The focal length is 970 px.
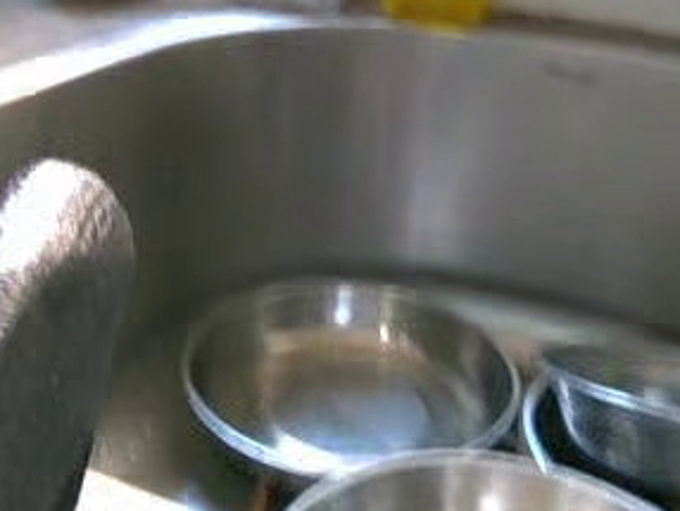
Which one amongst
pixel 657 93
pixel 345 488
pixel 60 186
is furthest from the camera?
pixel 657 93

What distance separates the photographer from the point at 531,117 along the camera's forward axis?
612 mm

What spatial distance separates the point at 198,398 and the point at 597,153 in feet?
0.929

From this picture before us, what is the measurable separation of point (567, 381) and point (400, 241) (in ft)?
0.651

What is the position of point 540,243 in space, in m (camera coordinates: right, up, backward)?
(0.131, 0.009, -0.643)

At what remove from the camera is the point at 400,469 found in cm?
42.4

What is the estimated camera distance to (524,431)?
1.689 ft

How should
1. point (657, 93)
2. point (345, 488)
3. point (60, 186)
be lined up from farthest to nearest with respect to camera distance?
1. point (657, 93)
2. point (345, 488)
3. point (60, 186)

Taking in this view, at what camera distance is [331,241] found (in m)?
0.660

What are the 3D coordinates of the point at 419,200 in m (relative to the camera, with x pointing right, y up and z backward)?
(0.053, 0.038, -0.656)

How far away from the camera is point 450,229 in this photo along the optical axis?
661mm

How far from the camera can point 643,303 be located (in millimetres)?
627

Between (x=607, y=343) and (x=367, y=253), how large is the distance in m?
0.167

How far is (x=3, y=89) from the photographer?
0.442 metres

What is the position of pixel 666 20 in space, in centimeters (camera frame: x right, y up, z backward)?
(21.1, 15.2, -61.3)

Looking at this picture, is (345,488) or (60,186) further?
(345,488)

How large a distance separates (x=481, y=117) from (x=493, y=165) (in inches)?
1.30

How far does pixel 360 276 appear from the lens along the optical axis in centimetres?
66.9

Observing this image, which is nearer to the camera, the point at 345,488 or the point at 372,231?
the point at 345,488

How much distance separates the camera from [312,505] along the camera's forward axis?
39.4cm

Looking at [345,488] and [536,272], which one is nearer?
[345,488]

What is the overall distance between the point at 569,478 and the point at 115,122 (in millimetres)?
283

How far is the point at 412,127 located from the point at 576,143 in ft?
0.347
